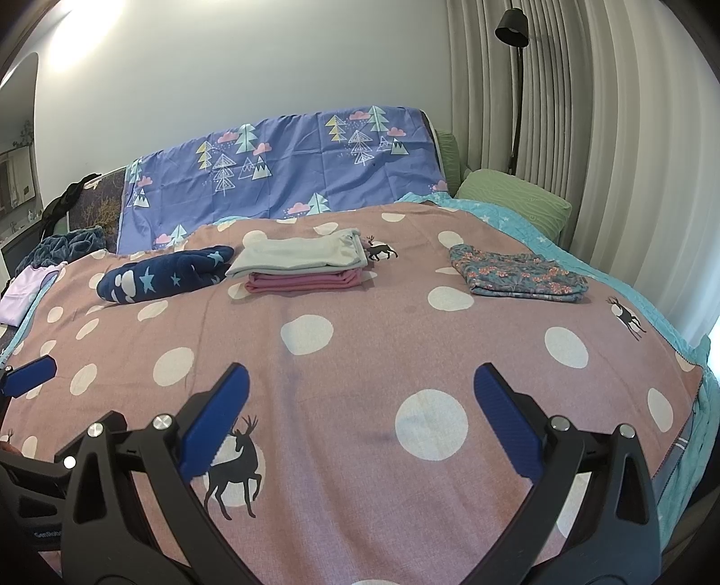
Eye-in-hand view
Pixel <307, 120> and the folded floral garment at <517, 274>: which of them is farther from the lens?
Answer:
Pixel <307, 120> is further away.
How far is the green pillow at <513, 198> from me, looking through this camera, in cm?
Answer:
That's 84.3 centimetres.
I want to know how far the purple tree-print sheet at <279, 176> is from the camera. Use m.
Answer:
Roughly 1.048 metres from the viewpoint.
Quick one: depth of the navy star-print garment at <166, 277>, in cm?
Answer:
That's 47.4 centimetres.
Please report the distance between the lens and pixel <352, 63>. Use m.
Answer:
1.088 metres.
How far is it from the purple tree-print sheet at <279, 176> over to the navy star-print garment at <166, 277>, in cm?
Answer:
approx 72.5 centimetres
